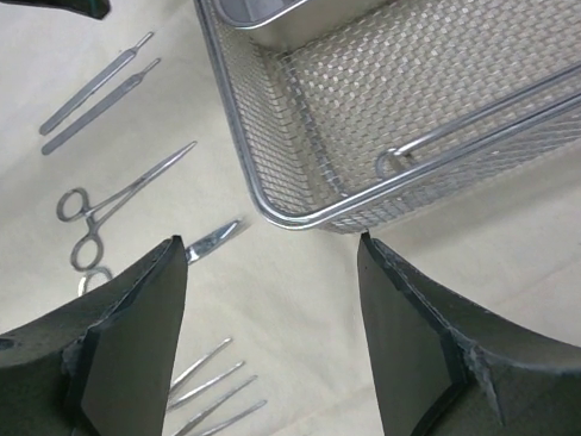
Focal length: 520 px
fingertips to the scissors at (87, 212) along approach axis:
144 mm
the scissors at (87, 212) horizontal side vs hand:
left
